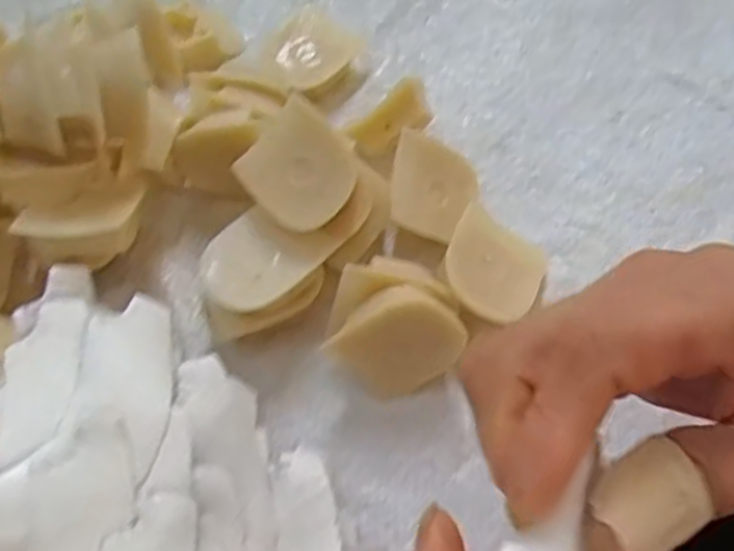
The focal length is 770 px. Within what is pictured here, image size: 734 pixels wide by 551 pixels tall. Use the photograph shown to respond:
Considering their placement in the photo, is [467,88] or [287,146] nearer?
[287,146]

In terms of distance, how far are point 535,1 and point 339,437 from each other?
0.242 metres

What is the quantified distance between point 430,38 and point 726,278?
252 millimetres

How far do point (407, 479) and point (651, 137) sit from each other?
0.187 meters

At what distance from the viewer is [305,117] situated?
0.287m

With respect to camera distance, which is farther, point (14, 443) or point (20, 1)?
point (20, 1)

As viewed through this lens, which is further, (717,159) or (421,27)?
(421,27)

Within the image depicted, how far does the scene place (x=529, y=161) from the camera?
1.124 feet

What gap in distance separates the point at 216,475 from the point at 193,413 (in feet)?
0.072

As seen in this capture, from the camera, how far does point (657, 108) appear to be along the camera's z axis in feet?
1.145

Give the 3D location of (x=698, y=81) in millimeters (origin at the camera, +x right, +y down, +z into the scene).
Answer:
(152, -89, 354)

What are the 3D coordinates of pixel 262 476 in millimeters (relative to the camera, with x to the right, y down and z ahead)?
(-36, 69, 263)

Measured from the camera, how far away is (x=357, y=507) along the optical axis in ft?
0.906

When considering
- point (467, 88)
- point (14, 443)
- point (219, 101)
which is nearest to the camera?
point (14, 443)

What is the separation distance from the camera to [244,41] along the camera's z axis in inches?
15.21

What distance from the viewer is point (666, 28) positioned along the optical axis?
1.220ft

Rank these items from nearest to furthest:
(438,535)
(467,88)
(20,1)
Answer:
(438,535), (467,88), (20,1)

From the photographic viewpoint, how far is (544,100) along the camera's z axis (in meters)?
0.359

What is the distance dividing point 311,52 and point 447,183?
10.6 centimetres

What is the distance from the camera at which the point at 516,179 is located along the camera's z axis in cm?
33.9

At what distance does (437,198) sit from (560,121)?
0.083m

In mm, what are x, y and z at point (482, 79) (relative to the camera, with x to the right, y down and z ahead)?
(55, -93, 365)

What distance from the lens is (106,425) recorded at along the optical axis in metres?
0.240
